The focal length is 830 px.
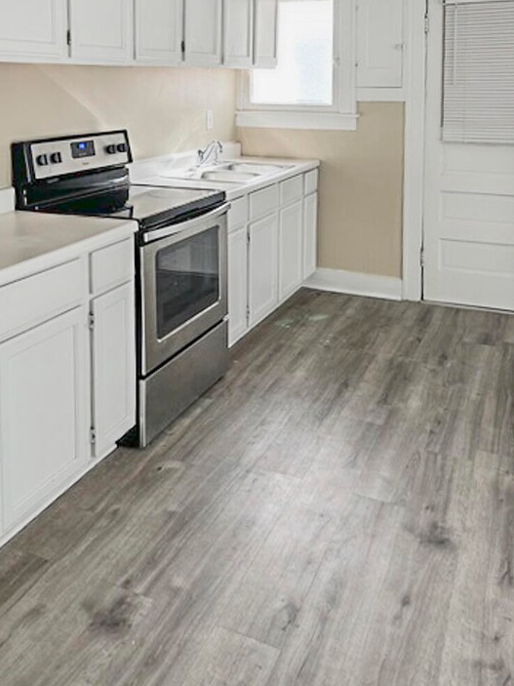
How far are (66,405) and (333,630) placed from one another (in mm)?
1146

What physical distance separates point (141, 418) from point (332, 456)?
769 millimetres

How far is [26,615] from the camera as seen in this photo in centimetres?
227

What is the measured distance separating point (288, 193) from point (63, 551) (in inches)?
117

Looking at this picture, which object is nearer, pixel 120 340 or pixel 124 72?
pixel 120 340

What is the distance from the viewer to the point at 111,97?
406 cm

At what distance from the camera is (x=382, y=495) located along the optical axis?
2990 millimetres

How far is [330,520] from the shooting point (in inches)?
111

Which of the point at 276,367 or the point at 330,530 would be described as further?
the point at 276,367

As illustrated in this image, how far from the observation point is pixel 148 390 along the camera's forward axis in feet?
10.8

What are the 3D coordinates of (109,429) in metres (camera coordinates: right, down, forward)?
(-0.55, 0.32, 3.07)

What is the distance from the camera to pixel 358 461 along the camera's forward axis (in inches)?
129

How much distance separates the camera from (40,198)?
343 centimetres

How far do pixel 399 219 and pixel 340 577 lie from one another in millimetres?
3404

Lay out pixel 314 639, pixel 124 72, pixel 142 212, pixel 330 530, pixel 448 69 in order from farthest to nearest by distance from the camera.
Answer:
1. pixel 448 69
2. pixel 124 72
3. pixel 142 212
4. pixel 330 530
5. pixel 314 639

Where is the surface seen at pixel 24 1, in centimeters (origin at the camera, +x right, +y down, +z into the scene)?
(-78, -115, 279)

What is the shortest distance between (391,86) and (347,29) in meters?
0.46

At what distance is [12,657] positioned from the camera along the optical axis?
6.90 ft

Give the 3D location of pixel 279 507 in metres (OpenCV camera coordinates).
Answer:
(0.08, 0.57, 2.89)

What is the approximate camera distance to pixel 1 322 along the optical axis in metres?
2.36

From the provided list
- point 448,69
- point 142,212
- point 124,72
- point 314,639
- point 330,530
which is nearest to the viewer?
point 314,639

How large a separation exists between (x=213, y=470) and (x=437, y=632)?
1166mm

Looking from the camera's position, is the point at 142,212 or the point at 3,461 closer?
the point at 3,461
